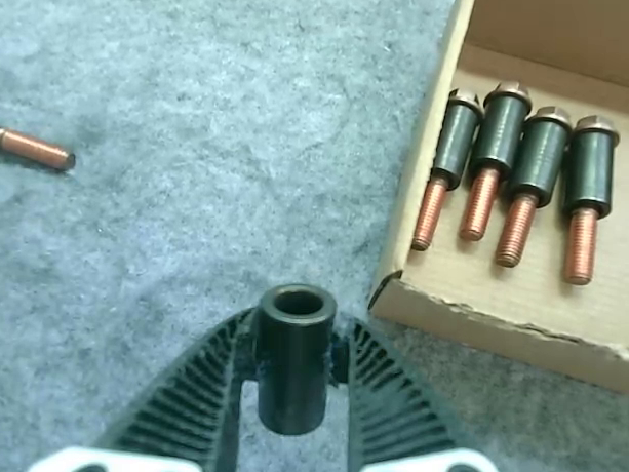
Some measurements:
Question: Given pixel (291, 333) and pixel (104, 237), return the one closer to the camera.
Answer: pixel (291, 333)

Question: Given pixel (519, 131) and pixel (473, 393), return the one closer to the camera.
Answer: pixel (473, 393)

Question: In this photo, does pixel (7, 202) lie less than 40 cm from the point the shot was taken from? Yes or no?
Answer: Yes

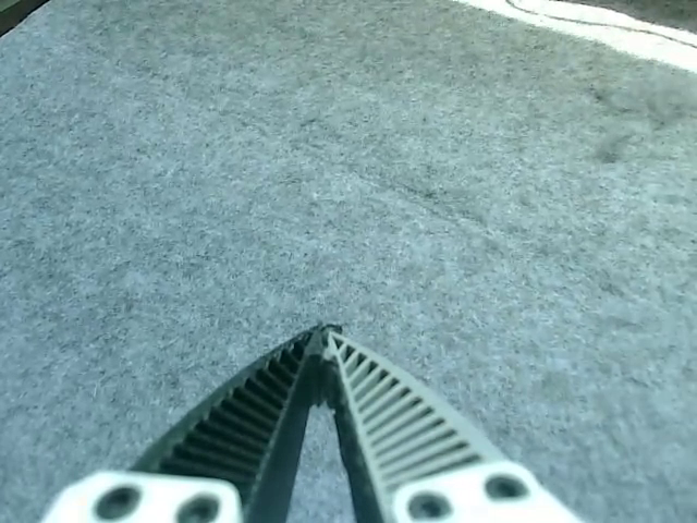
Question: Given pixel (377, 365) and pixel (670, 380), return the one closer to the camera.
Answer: pixel (377, 365)

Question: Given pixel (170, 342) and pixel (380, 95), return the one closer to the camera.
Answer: pixel (170, 342)

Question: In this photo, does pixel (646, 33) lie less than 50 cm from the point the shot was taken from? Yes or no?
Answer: Yes

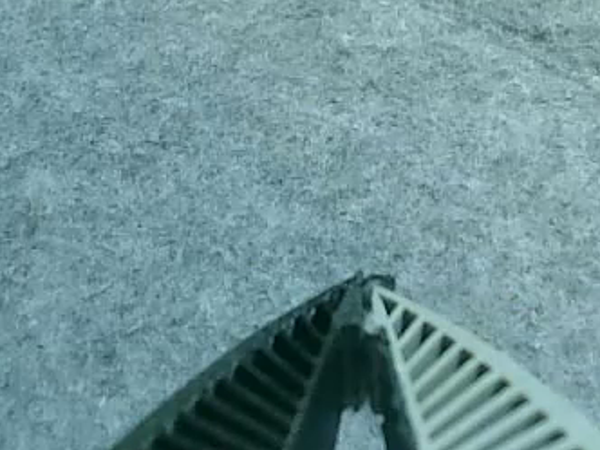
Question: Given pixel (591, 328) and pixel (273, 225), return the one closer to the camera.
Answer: pixel (591, 328)

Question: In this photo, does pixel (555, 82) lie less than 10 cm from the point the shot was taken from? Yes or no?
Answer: No

